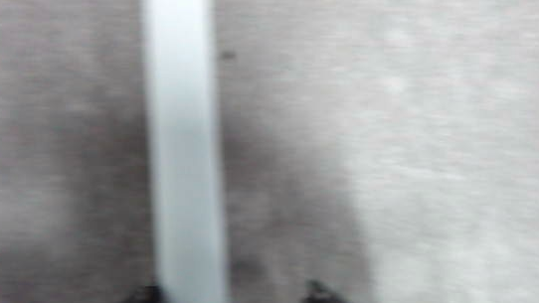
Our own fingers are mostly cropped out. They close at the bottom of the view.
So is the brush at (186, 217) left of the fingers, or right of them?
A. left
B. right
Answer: A
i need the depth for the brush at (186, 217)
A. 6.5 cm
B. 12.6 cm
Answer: B
